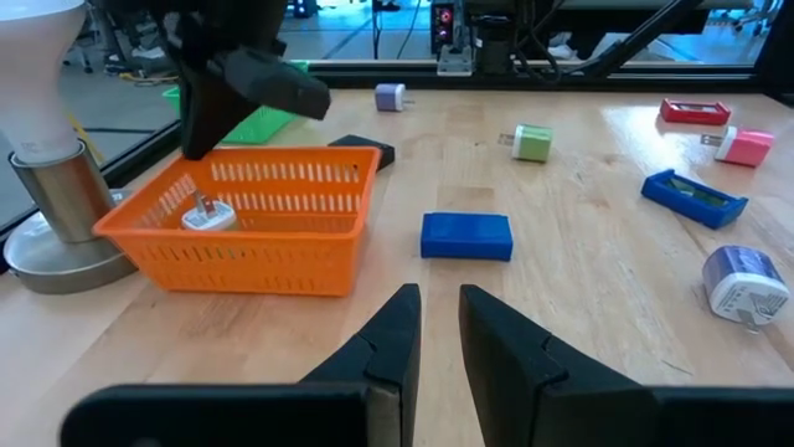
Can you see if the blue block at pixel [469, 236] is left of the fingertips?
nope

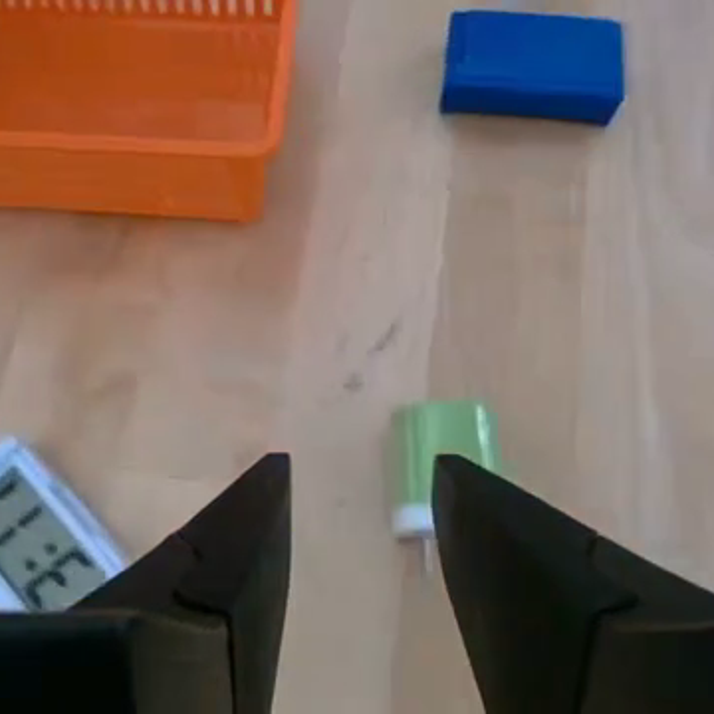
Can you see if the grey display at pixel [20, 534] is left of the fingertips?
yep

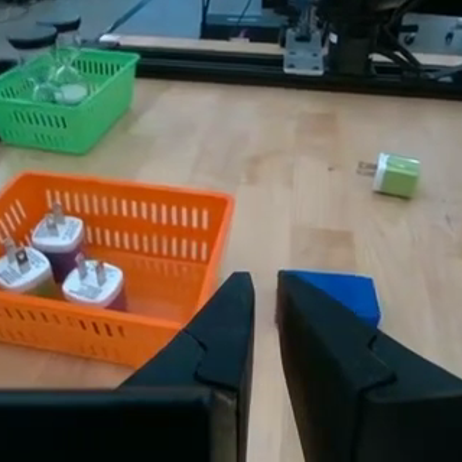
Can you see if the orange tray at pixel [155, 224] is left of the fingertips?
yep

